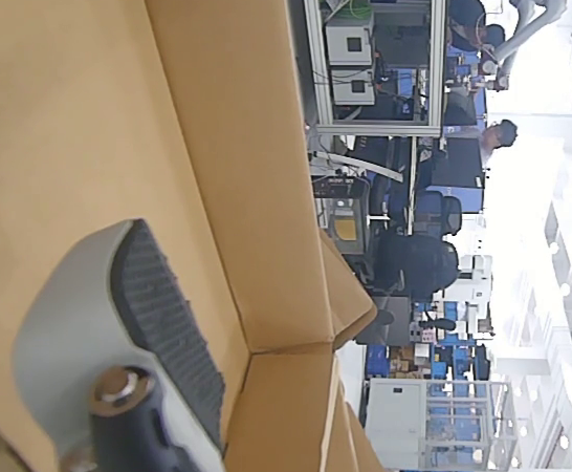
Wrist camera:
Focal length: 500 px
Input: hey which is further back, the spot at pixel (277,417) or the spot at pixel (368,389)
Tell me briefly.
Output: the spot at pixel (368,389)
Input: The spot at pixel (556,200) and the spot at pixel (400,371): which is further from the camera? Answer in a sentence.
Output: The spot at pixel (400,371) is further.
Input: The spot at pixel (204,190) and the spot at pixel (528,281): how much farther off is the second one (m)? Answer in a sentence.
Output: I'd say 4.40 meters.
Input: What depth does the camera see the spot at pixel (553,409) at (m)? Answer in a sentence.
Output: It's roughly 4.67 meters from the lens.
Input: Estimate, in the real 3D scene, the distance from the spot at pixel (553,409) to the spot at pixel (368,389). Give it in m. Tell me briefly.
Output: Approximately 2.53 meters.
